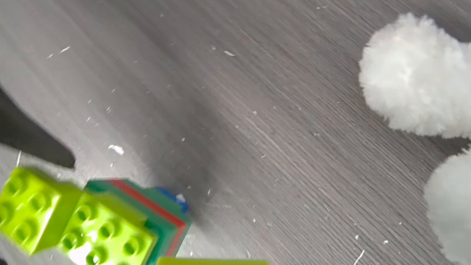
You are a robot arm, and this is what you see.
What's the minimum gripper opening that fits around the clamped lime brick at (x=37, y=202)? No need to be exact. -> around 4 cm
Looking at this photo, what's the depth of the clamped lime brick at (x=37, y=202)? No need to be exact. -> around 18 cm
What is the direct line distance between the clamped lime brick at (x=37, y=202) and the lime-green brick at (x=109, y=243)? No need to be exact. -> around 4 cm
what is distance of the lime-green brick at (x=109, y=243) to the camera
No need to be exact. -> around 19 cm
